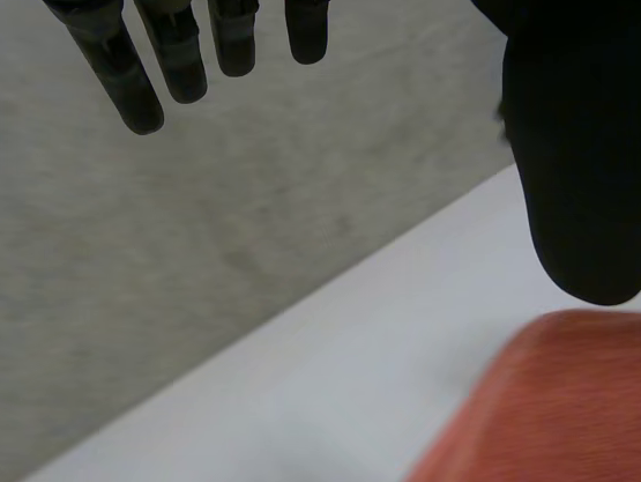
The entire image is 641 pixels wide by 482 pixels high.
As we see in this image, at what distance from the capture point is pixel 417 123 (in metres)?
0.817

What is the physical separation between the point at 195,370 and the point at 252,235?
208 mm

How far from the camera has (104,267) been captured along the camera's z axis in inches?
23.12

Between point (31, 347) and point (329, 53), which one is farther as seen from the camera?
point (329, 53)

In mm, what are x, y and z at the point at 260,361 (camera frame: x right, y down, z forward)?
(-75, 149, 565)

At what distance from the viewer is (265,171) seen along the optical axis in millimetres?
686

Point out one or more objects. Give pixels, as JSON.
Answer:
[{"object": "towel", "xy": [564, 416]}]

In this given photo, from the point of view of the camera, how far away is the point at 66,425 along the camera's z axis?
0.571 m

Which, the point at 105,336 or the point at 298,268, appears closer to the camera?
the point at 105,336

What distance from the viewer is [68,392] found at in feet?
1.876

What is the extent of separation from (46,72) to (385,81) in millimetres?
510

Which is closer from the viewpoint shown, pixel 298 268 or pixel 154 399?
pixel 154 399

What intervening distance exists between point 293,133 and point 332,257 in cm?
20.6

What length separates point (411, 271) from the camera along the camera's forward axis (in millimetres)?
623

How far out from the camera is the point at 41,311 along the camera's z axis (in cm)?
55.5

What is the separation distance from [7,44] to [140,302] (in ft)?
1.148

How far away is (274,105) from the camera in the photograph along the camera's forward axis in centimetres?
69.0

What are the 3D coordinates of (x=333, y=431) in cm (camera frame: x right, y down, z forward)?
(1.0, 15.5, 37.0)
